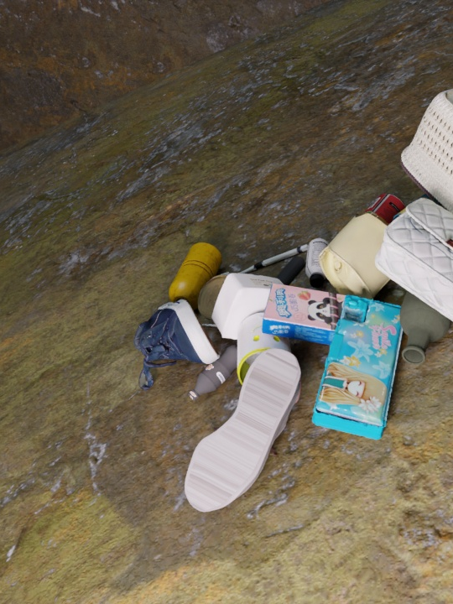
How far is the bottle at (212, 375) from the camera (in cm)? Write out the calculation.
Opposite edges: (189, 397), (236, 352)
Real size parallel to the image plane ~ 10.4 cm
Apparent size = sqrt((236 - 189)**2 + (397 - 352)**2) = 65 px
Focal length ~ 770 px
Depth = focal length * real size / apparent size = 770 * 10.4 / 65 = 123.2 cm
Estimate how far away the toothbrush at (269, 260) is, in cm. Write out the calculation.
Opposite edges: (239, 272), (308, 246)
Real size parallel to the image plane ~ 13.9 cm
Apparent size = sqrt((308 - 239)**2 + (272 - 246)**2) = 74 px
Depth = focal length * real size / apparent size = 770 * 13.9 / 74 = 144.6 cm
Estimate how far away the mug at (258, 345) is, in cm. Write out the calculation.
Opposite edges: (236, 376), (287, 340)
Real size parallel to the image plane ~ 9.4 cm
Apparent size = sqrt((287 - 236)**2 + (376 - 340)**2) = 62 px
Depth = focal length * real size / apparent size = 770 * 9.4 / 62 = 116.7 cm
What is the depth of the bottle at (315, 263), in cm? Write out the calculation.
Opposite edges: (317, 237), (316, 288)
Real size parallel to the image plane ~ 8.7 cm
Apparent size = sqrt((317 - 316)**2 + (288 - 237)**2) = 51 px
Depth = focal length * real size / apparent size = 770 * 8.7 / 51 = 131.4 cm
